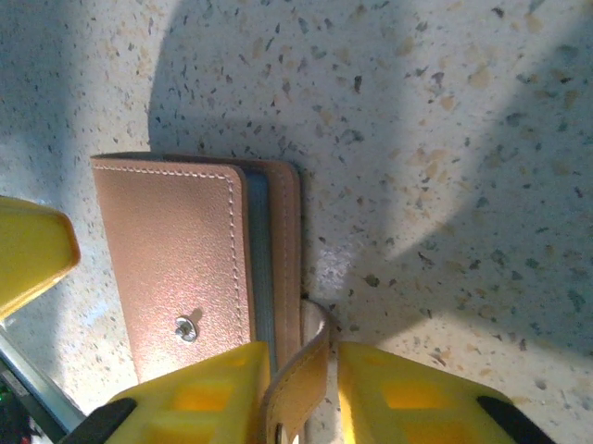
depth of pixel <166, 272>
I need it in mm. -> 113 mm
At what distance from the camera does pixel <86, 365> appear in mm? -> 231 mm
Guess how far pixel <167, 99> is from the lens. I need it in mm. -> 121 mm
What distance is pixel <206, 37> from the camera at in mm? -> 105 mm
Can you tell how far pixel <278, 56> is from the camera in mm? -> 93 mm
